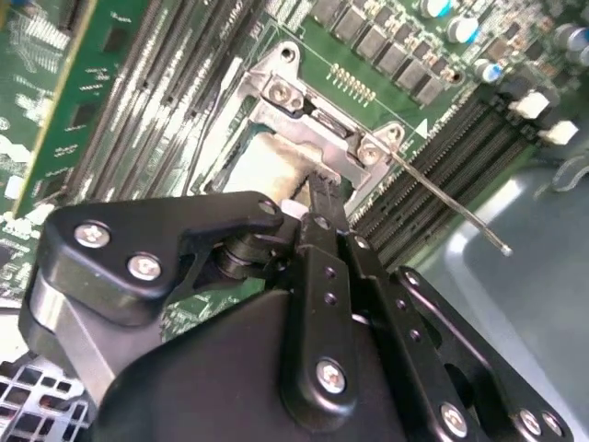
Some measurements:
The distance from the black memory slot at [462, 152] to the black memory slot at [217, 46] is 113 millimetres.
